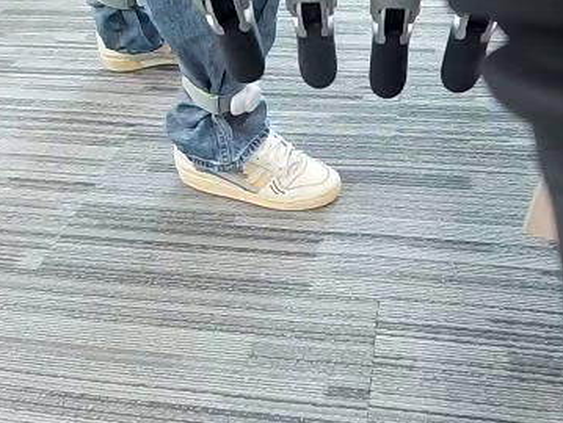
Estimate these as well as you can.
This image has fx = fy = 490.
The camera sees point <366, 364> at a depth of 20.0in.
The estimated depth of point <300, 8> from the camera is 6.6in.
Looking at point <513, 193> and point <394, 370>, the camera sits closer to point <394, 370>.
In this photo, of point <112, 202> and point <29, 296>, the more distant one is point <112, 202>.
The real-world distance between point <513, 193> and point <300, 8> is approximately 22.2in.
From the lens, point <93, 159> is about 32.2in away.
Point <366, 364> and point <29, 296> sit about 16.5in from each other.
